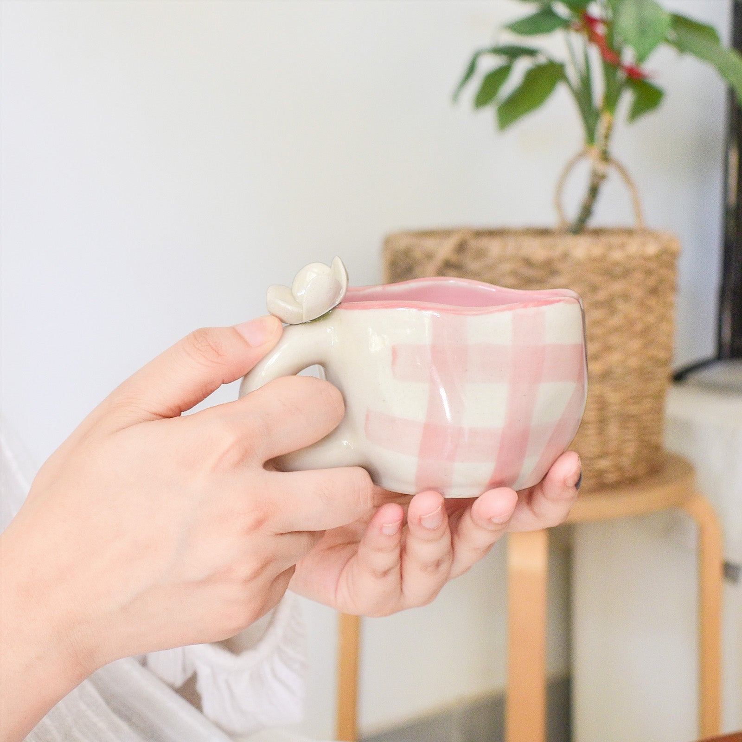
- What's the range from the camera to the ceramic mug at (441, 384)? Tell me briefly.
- The depth is 0.451 m.
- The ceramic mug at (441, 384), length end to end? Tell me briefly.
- That's around 0.144 m.
